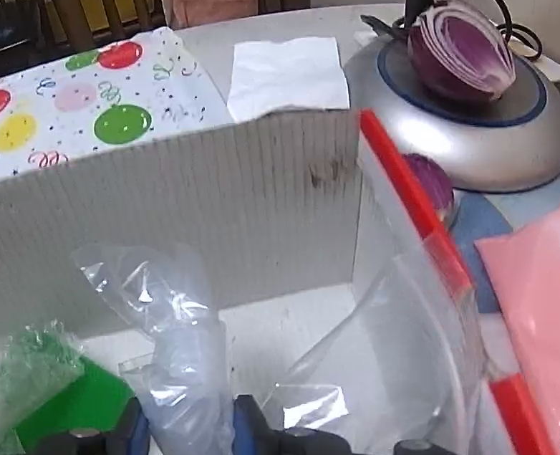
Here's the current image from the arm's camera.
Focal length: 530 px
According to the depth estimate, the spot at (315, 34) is 45 cm from the camera.
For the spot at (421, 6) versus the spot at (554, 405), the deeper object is the spot at (421, 6).
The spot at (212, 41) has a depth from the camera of 46 cm.
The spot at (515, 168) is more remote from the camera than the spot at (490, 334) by 6 cm.
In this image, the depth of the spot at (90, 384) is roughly 20 cm.
